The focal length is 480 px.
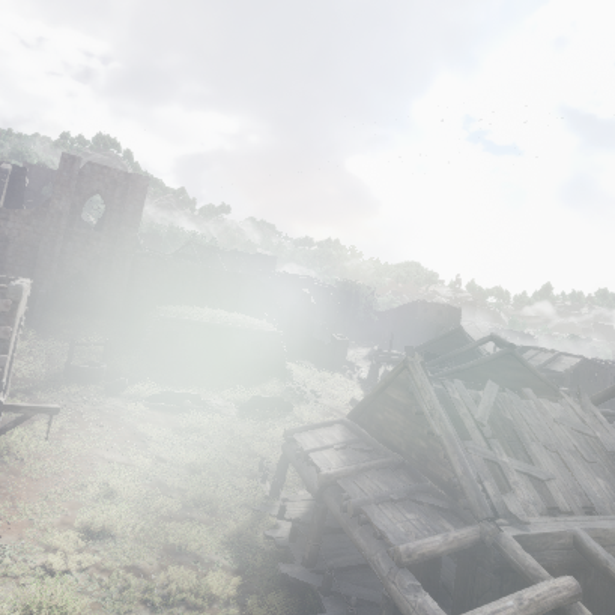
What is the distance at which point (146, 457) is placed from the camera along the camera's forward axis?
19.8m

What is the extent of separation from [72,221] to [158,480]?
23401 millimetres

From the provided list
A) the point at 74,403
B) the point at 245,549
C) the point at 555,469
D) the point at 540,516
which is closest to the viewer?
the point at 540,516

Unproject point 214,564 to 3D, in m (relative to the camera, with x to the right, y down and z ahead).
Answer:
(-2.60, 7.23, 14.35)

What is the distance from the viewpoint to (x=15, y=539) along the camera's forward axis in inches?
518

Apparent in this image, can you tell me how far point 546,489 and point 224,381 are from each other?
20.3 meters

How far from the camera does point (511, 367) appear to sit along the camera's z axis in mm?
28706

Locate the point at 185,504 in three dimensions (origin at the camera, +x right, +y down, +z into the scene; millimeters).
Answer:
(-4093, 6640, 17117)

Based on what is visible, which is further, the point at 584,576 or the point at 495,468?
the point at 495,468

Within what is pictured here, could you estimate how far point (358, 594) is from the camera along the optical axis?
13.3 m

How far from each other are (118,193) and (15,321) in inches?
875

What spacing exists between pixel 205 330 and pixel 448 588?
21.9 m

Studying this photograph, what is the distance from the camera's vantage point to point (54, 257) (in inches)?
1347

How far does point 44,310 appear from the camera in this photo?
112 feet

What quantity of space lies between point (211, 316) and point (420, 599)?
24650 mm

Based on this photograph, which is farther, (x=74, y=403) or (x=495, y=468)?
(x=74, y=403)

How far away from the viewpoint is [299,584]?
13807mm

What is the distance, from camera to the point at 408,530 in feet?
38.1

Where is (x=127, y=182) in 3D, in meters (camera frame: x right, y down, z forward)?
(-13.42, -9.39, 36.04)

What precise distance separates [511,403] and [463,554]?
17.9ft

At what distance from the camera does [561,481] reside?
13.2m

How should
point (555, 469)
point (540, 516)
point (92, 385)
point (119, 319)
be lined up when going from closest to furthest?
point (540, 516) → point (555, 469) → point (92, 385) → point (119, 319)

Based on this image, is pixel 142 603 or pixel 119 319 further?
pixel 119 319
